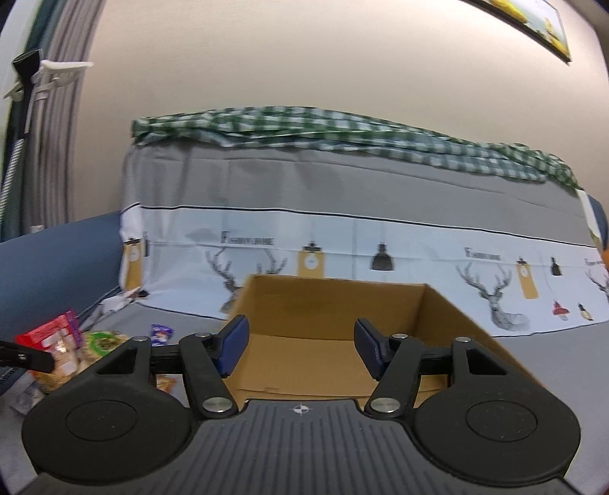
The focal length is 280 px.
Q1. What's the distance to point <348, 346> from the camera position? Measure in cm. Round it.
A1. 43

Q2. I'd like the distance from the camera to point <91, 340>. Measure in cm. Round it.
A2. 29

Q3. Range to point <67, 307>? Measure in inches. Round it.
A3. 14

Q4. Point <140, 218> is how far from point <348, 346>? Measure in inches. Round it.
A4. 21

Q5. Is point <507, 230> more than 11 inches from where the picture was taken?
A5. Yes.

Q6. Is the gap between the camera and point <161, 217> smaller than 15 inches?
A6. No.

